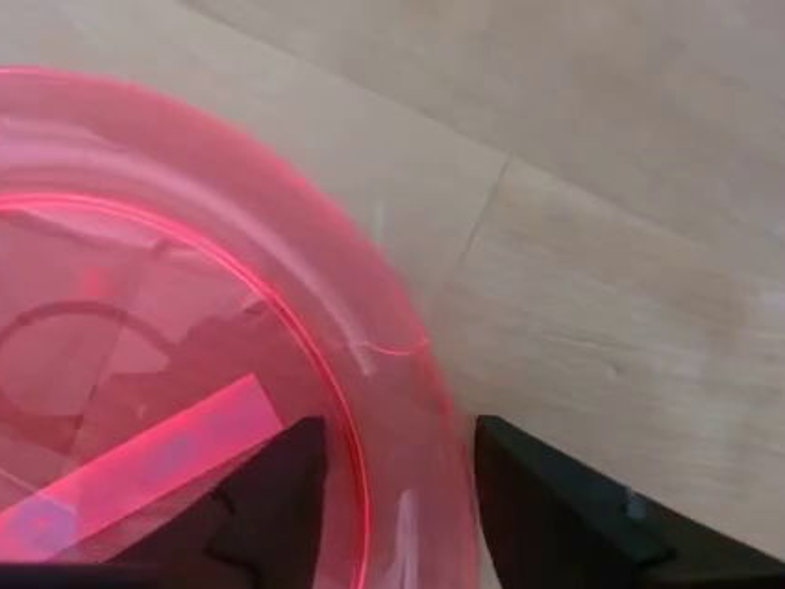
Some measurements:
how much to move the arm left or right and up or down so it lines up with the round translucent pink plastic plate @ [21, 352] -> Left by 7 cm; up by 2 cm.
